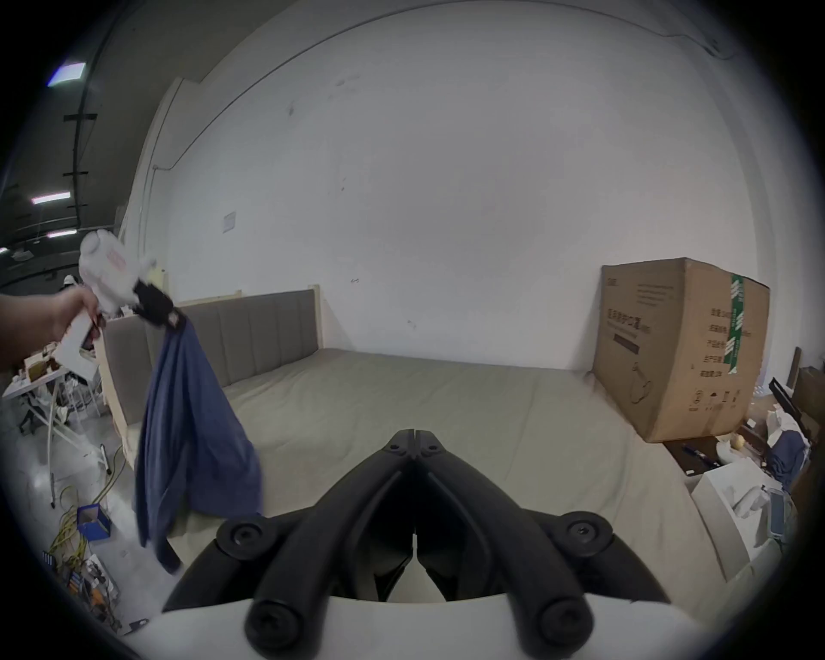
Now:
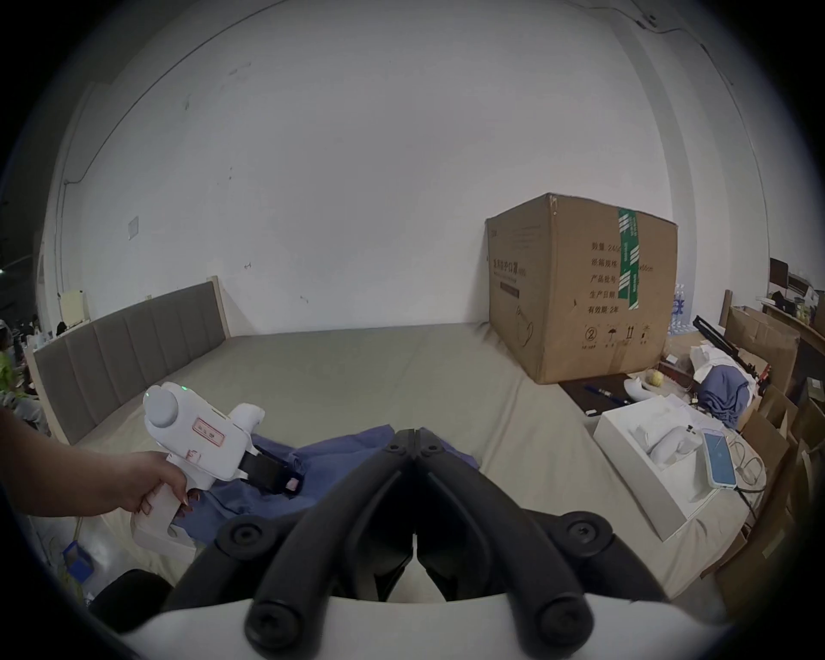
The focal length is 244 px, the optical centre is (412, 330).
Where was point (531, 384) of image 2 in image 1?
[641, 442]
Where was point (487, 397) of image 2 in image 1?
[607, 452]
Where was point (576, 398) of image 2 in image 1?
[678, 458]
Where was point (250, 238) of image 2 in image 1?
[360, 253]
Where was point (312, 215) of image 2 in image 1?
[430, 240]
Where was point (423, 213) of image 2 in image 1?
[543, 253]
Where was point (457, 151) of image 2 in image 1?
[576, 192]
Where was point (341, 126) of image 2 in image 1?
[461, 153]
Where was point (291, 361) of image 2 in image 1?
[400, 387]
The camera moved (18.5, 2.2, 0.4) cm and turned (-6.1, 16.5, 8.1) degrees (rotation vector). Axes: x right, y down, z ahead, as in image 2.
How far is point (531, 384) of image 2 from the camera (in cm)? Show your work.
In image 1: (641, 442)
Lens distortion: too large to triangulate
Estimated depth ≈ 60.6 cm
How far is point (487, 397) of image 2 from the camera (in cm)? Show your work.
In image 1: (607, 452)
Lens distortion: too large to triangulate
Estimated depth ≈ 57.0 cm
